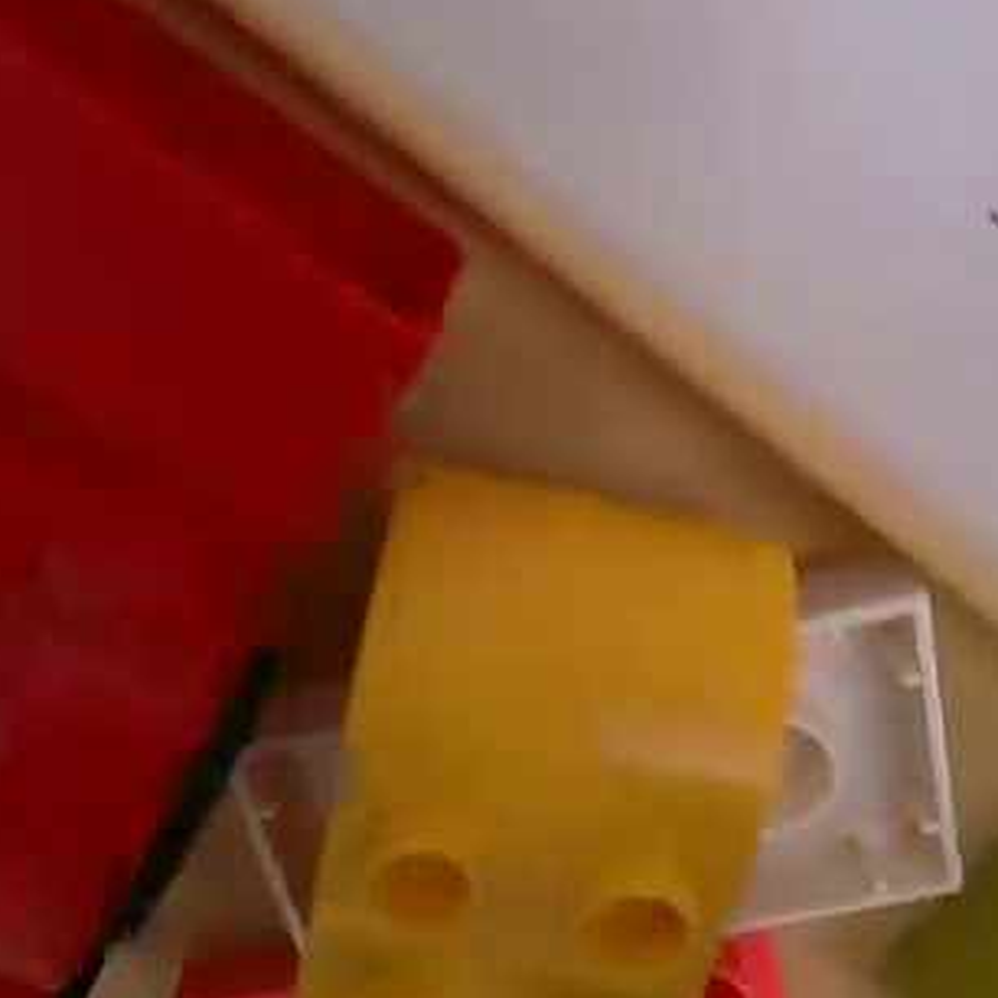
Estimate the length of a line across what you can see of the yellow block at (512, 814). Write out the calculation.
True size ≈ 3.0 cm
Opposite edges: (344, 783), (748, 858)
Size in the image = √((748 − 344)² + (858 − 783)²) = 411 px
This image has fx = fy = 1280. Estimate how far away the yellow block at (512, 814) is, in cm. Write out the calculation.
Depth = focal length × true size ÷ size in the image = 1280 × 3.0 ÷ 411 = 9.3 cm
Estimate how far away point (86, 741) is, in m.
0.089
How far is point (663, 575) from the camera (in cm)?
9.3
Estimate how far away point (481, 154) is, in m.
0.102
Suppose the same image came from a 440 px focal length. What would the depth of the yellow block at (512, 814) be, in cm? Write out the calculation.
Depth = focal length × true size ÷ size in the image = 440 × 3.0 ÷ 411 = 3.2 cm
